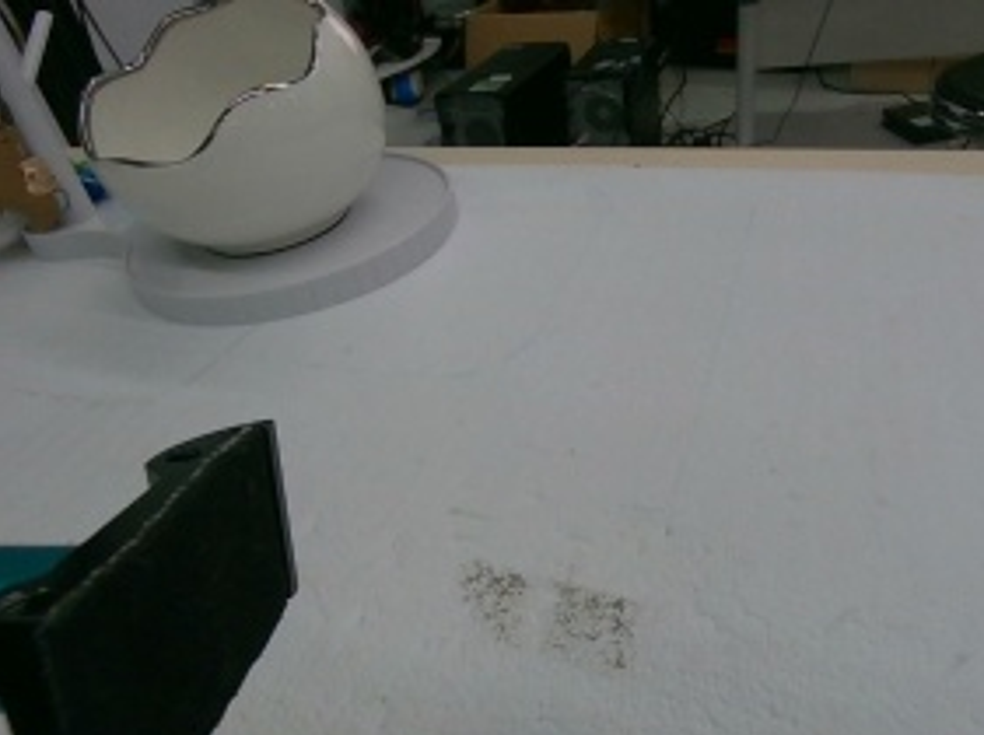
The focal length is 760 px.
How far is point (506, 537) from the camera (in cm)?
22.3
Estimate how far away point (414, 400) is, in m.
0.28
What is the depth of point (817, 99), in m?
2.28
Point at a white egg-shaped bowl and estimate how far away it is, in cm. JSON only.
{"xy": [236, 134], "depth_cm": 30.3}
